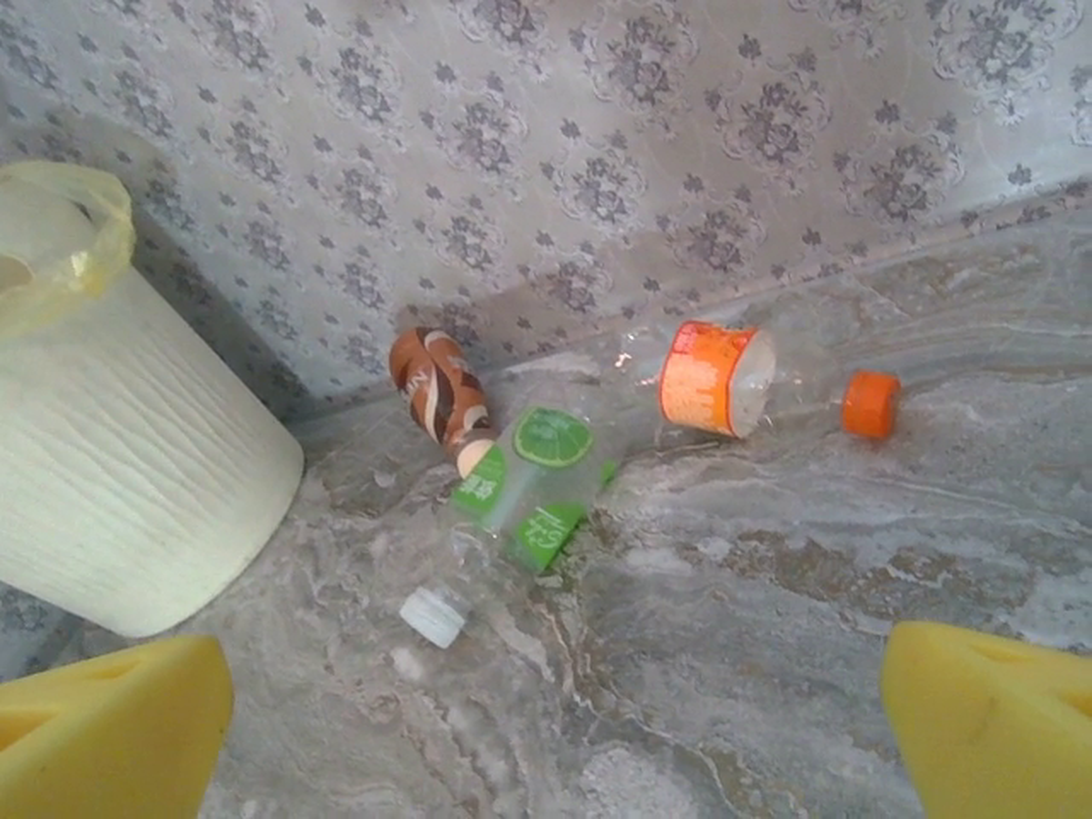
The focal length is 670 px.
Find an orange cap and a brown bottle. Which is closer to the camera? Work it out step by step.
Orange cap: pixel (871, 401), depth: about 30.5 cm
Brown bottle: pixel (437, 384), depth: about 47.7 cm
Comparison: 30.5 < 47.7
Closer: orange cap
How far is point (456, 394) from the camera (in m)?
0.472
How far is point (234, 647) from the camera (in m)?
0.472
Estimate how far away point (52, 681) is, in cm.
7.6
